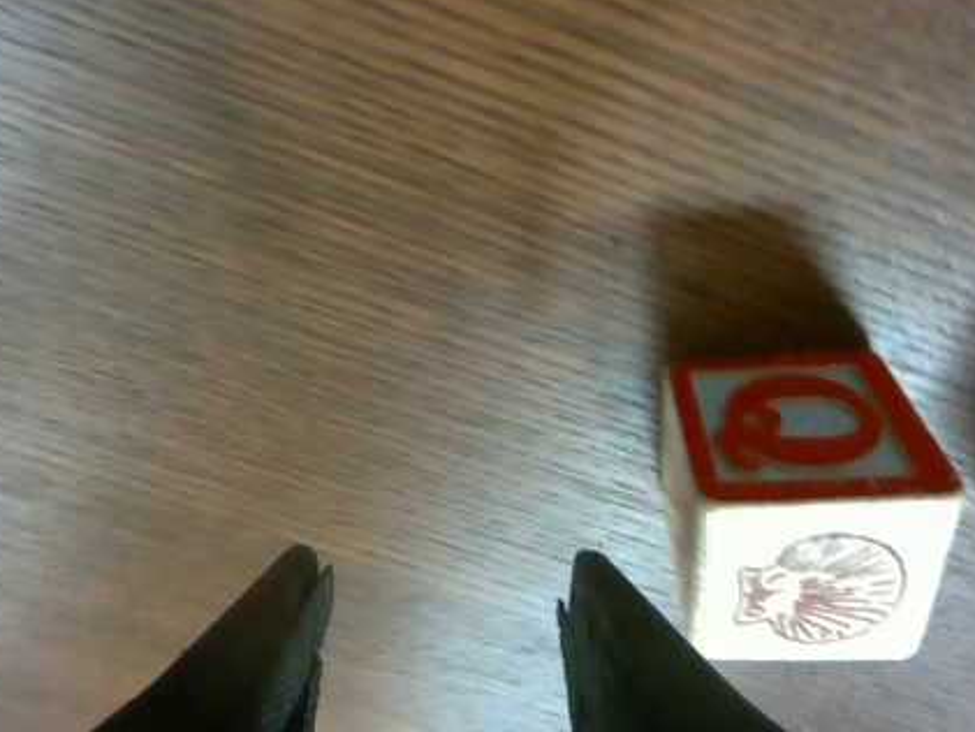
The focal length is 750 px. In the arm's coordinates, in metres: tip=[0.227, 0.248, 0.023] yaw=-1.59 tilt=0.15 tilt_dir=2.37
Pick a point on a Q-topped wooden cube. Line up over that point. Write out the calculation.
Q-topped wooden cube: pixel (795, 503)
Spot straight below the gripper: (462, 419)
Error right in the picture ~ 0.042 m
Error up in the picture ~ 0.013 m (measured parallel to the ground, though from here the point appears below the landing spot)
Picture right, in the arm's axes = (cos(yaw), sin(yaw)) = (cos(-1.59), sin(-1.59)) = (-0.019, -1.000)
Picture up, in the arm's axes = (-sin(yaw), cos(yaw)) = (1.000, -0.019)
Move = error right * picture right + error up * picture up = 0.042 * (-0.019, -1.000) + 0.013 * (1.000, -0.019) = (0.012, -0.042) m
Goal = tip + move = (0.227, 0.248) + (0.012, -0.042) = (0.239, 0.206) m
Distance to move = sqrt(0.012**2 + (-0.042)**2) = 0.044 m
Lined up to begin with (within 0.02 m)? 0.044 >= 0.02, so no
